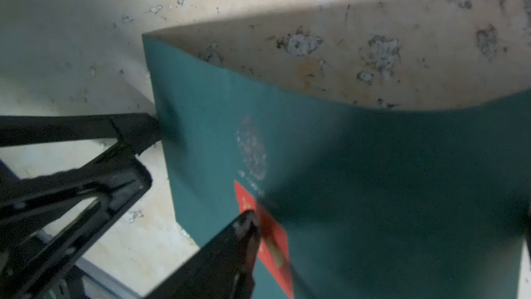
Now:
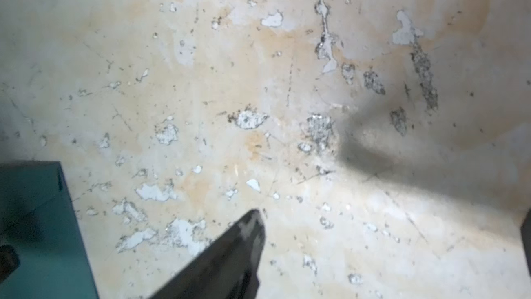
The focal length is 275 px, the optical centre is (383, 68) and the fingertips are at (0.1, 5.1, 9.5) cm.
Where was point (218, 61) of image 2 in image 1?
out of view
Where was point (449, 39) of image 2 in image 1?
out of view
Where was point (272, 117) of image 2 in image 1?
[327, 42]
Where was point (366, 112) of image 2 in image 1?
[443, 32]
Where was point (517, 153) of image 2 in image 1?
out of view
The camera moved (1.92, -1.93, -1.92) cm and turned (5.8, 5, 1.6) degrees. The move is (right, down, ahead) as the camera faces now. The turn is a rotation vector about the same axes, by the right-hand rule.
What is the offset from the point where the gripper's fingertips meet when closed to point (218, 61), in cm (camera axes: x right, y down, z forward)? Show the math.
Match in image 1: out of view, so can't triangulate
Depth by eye ≈ 13.0 cm
Right of the camera = (x − centre x) × depth / focal length = (218 − 383) × 13.0 / 275 = -7.8 cm
Down from the camera = (y − centre y) × depth / focal length = (61 − 68) × 13.0 / 275 = -0.3 cm
Offset = (right, down, depth) − fingertips = (-7.8, -0.3, 13.0) − (0.1, 5.1, 9.5) = (-7.9, -5.4, 3.5) cm
Between the fingers? no
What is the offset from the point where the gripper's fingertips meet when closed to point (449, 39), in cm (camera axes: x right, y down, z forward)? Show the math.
Match in image 1: out of view, so can't triangulate
Depth by eye ≈ 10.2 cm
Right of the camera = (x − centre x) × depth / focal length = (449 − 383) × 10.2 / 275 = 2.4 cm
Down from the camera = (y − centre y) × depth / focal length = (39 − 68) × 10.2 / 275 = -1.1 cm
Offset = (right, down, depth) − fingertips = (2.4, -1.1, 10.2) − (0.1, 5.1, 9.5) = (2.3, -6.2, 0.7) cm
Between the fingers? no
